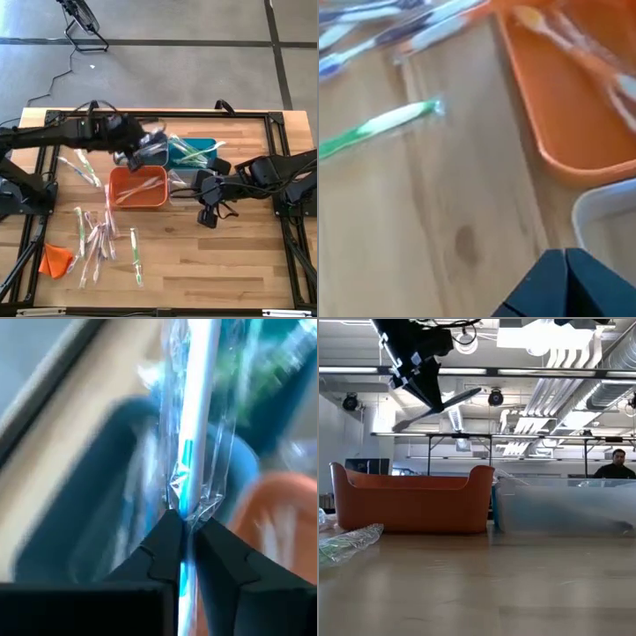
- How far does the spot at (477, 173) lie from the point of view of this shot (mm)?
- The spot at (477, 173) sits about 376mm away.
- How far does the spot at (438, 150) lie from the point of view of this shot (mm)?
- The spot at (438, 150) sits about 388mm away.
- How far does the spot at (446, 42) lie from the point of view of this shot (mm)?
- The spot at (446, 42) sits about 425mm away.
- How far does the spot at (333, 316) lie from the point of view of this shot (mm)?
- The spot at (333, 316) sits about 350mm away.
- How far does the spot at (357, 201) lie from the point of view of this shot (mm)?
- The spot at (357, 201) sits about 381mm away.
